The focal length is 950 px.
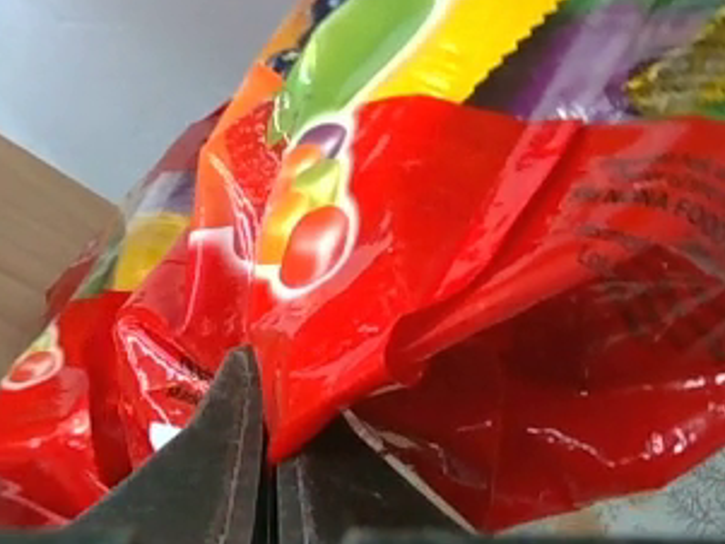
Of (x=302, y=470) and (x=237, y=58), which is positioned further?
(x=237, y=58)

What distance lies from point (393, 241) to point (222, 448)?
0.097ft

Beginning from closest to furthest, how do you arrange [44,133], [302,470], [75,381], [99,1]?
1. [302,470]
2. [75,381]
3. [99,1]
4. [44,133]

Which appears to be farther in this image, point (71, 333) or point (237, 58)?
point (237, 58)

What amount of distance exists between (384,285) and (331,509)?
2.8cm

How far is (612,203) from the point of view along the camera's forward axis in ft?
0.340

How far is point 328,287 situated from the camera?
0.109 meters

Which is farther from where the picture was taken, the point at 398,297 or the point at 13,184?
the point at 13,184

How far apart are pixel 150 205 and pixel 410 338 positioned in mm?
185

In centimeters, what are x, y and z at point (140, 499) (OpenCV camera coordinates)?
(-2.0, 2.1, 8.5)

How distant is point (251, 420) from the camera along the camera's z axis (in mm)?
108

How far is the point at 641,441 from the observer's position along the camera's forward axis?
11.3 cm

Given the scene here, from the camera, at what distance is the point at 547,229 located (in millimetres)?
103

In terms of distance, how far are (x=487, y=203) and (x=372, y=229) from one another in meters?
0.013

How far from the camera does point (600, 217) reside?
103 millimetres

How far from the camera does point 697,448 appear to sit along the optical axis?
0.111 m

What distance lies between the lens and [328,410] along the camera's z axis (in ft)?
0.324

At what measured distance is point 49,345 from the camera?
244mm

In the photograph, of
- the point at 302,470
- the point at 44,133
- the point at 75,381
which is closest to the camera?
the point at 302,470

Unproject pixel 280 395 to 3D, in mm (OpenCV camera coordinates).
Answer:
(-9, 14, 104)

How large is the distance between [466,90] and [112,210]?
34.6 centimetres

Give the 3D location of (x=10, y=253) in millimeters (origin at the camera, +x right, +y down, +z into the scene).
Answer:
(-147, -8, 385)

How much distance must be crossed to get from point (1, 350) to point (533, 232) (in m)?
0.301
